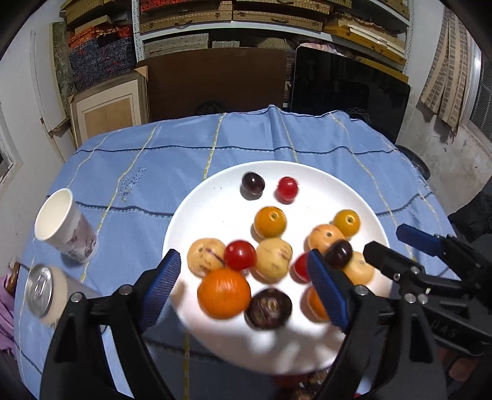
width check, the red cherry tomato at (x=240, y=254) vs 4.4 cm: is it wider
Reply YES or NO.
NO
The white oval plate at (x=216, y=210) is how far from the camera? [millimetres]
235 mm
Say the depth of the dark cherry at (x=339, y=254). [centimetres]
14.9 cm
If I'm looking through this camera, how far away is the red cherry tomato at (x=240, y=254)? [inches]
6.1 in
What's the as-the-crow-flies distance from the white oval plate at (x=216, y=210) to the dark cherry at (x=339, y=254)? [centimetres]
15.2 cm
